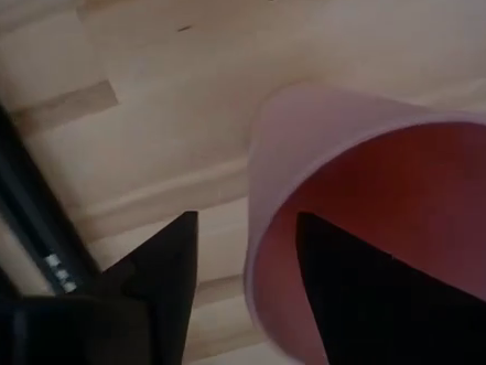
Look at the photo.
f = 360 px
Relative to where the hand is now, is the small pink cup left or right? right
What depth does the camera see the small pink cup at? (in millimeters) Leave out the unit. 127
